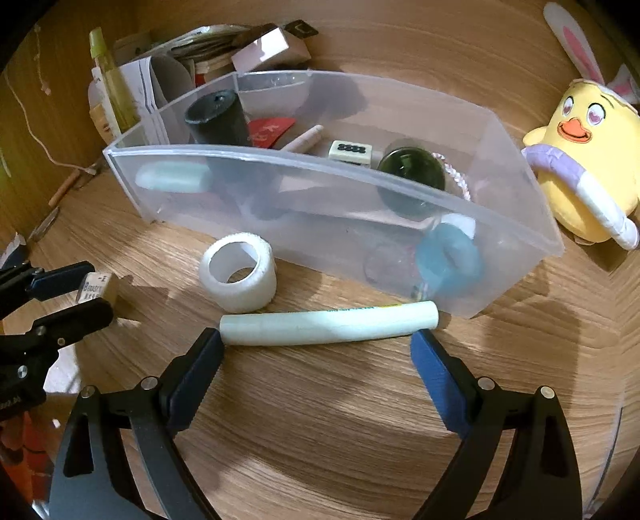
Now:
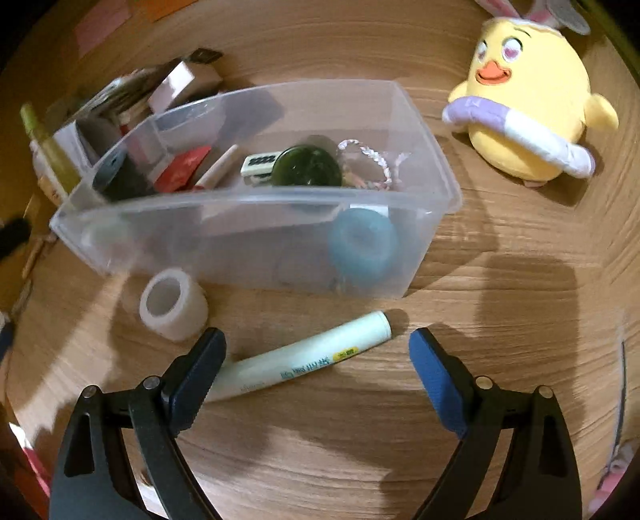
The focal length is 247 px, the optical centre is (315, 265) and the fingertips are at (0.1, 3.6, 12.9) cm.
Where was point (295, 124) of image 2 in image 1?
[382, 122]
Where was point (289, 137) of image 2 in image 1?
[377, 133]
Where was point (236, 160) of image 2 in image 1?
[318, 141]
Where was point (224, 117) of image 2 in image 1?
[307, 95]
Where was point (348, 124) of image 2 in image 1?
[435, 138]
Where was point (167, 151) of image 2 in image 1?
[245, 112]
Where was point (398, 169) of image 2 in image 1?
[477, 195]
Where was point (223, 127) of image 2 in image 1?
[304, 104]
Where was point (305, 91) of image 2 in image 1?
[399, 92]
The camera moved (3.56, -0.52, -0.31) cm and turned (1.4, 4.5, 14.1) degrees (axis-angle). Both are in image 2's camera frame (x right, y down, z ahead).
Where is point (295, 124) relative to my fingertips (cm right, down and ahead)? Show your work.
Match in image 1: (382, 122)
Lens distortion: too large to triangulate
Depth ≈ 19.7 cm
Right of the camera ≈ -1.8 cm
Down from the camera ≈ -12.7 cm
From the fingertips = (right, down, depth) - fingertips = (-1.8, -12.7, 19.7) - (0.1, 3.6, 12.9) = (-1.9, -16.3, 6.8) cm
Between the fingers? no
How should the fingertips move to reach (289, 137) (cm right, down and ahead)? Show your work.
Match in image 1: (377, 133)
Lens distortion: too large to triangulate
Depth ≈ 21.0 cm
Right of the camera ≈ -2.5 cm
Down from the camera ≈ -12.1 cm
From the fingertips = (right, down, depth) - fingertips = (-2.5, -12.1, 21.0) - (0.1, 3.6, 12.9) = (-2.6, -15.7, 8.1) cm
Between the fingers? no
